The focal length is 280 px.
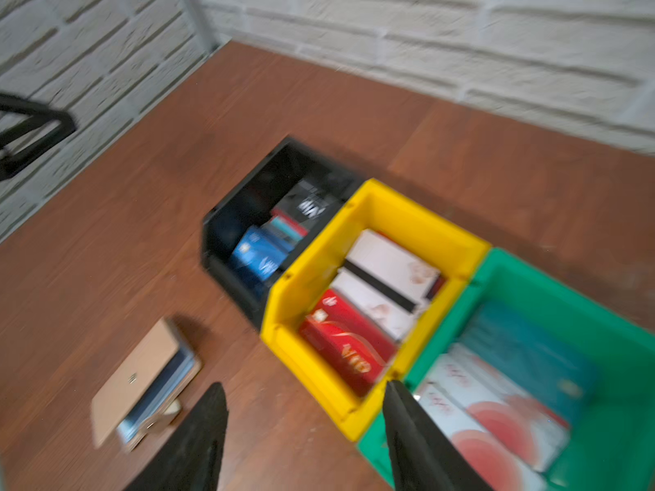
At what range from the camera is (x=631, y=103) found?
31.5 cm

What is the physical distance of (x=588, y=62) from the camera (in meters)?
0.312

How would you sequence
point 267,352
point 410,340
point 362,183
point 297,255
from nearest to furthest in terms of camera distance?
point 410,340 < point 297,255 < point 362,183 < point 267,352

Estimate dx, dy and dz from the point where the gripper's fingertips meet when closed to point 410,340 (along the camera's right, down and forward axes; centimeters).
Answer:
(6.9, 1.7, 11.6)

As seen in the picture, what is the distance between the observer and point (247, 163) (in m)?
0.442

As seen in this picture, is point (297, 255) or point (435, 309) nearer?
point (435, 309)

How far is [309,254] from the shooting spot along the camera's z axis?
25.3 cm

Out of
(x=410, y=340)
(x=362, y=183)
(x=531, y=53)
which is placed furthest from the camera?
(x=531, y=53)

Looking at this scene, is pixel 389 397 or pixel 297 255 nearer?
pixel 389 397

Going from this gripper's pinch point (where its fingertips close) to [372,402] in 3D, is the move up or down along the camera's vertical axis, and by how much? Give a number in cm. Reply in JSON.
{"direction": "down", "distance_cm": 5.8}

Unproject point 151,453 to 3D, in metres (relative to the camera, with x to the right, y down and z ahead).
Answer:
(-0.185, 0.205, 0.280)

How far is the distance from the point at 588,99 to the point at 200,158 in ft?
1.761

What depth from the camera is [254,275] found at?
32.6 cm

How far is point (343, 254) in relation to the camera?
0.302m

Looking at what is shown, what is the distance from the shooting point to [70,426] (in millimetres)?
305

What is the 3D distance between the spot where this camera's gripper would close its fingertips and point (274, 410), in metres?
0.217

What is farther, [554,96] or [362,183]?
[554,96]

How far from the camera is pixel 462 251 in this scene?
0.242m

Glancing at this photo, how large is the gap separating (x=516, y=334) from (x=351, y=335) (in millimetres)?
141

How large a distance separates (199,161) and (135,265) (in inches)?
7.55

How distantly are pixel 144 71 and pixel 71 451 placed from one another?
694 mm

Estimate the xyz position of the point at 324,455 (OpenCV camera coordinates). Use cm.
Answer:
(-0.4, 17.9, 25.6)

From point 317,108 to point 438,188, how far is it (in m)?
0.244

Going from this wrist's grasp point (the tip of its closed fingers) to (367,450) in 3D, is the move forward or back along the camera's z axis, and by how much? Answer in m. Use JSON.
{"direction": "forward", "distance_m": 0.124}

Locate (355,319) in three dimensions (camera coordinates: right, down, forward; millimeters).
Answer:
(27, 70, 284)

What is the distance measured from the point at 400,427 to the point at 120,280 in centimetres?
44.4

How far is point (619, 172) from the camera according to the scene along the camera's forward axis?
328 mm
